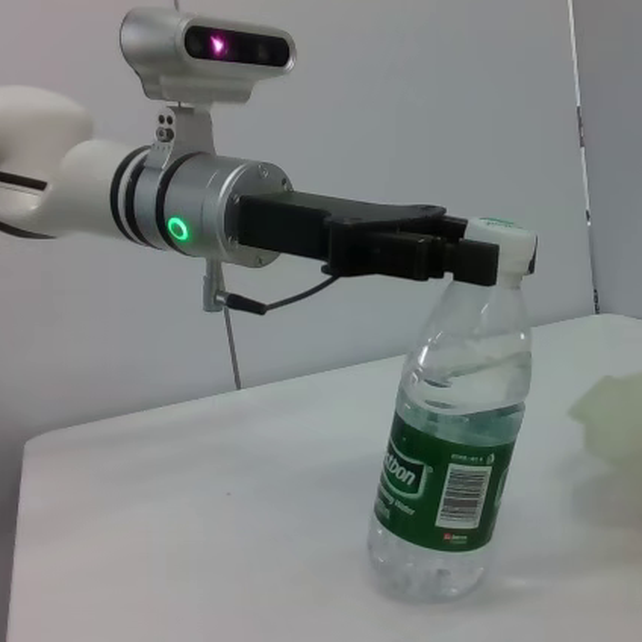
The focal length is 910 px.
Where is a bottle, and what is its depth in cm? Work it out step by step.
Pixel: (464, 388)
Endpoints: (416, 600), (500, 221)
Apparent size = √((500 - 416)² + (600 - 221)²) = 388 px
Actual size ≈ 18.3 cm
Depth = focal length × actual size / apparent size = 910 × 18.3 / 388 = 42.9 cm
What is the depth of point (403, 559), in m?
0.431
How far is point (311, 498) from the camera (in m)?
0.580
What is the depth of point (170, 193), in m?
0.465
